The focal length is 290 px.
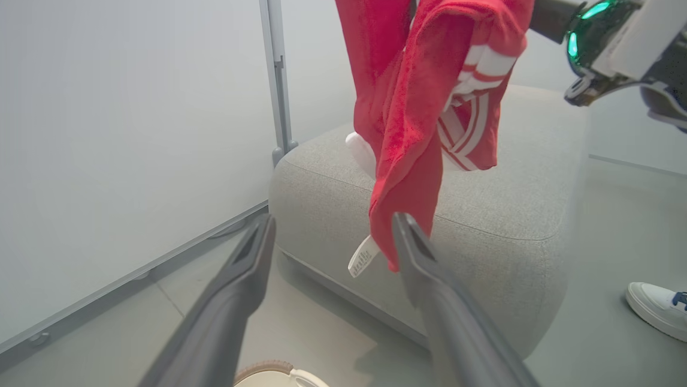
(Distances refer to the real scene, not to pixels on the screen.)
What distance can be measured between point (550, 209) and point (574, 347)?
37.1cm

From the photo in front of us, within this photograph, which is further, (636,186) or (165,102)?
(636,186)

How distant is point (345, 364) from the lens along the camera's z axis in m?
0.560

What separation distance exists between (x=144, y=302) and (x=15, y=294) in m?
0.234

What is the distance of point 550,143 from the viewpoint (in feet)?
1.891

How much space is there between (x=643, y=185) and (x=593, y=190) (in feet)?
0.795

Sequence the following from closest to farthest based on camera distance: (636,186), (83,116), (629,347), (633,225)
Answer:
(83,116) → (629,347) → (633,225) → (636,186)

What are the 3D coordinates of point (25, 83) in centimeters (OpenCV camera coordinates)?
(-49.4, -16.9, 40.9)

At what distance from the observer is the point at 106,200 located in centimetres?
56.6

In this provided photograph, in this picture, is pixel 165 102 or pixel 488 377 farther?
pixel 165 102

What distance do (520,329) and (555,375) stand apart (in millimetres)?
261

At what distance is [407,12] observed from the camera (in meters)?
0.168

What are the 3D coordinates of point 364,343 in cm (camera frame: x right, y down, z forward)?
(4.1, 29.9, 59.4)

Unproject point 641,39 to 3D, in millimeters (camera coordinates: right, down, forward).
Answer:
(141, -72, 129)

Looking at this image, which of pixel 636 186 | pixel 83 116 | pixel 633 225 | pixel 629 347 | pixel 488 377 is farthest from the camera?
pixel 636 186

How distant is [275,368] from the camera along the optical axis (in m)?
0.398

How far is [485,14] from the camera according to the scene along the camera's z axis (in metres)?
0.110

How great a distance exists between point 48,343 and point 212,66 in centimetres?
68.9

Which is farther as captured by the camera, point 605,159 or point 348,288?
point 605,159

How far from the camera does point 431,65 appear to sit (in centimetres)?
13.1

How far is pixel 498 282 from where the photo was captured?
14.87 inches

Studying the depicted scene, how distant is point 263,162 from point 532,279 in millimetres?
728

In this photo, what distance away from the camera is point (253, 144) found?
825 millimetres
